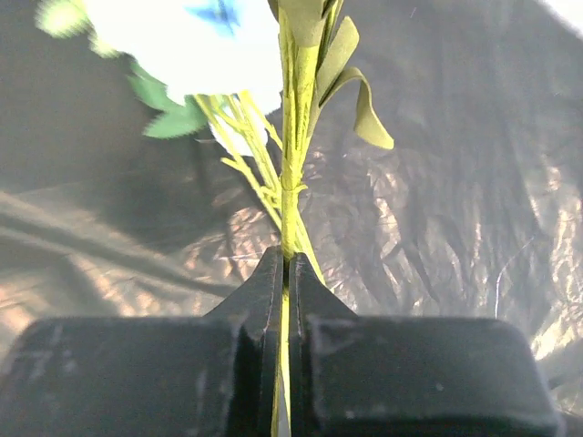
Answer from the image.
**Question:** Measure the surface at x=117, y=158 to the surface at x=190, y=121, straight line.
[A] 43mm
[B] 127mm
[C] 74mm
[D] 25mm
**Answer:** [A] 43mm

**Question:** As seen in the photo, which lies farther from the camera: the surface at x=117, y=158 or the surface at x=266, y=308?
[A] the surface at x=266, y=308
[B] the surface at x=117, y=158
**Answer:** [B] the surface at x=117, y=158

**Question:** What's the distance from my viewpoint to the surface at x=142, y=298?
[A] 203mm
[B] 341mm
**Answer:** [A] 203mm

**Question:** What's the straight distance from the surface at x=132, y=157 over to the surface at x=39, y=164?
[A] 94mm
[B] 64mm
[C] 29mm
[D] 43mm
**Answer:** [D] 43mm

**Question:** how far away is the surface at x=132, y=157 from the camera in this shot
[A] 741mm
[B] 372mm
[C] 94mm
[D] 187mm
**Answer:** [D] 187mm

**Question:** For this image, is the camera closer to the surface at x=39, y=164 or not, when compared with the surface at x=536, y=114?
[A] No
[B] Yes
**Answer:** [B] Yes

